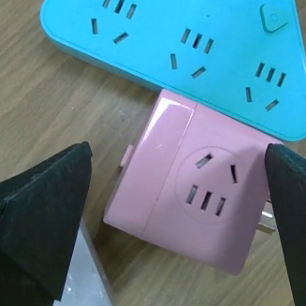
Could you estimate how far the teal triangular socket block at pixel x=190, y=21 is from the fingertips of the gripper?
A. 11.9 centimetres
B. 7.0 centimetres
B.
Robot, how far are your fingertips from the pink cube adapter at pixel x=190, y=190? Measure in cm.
1.8 centimetres
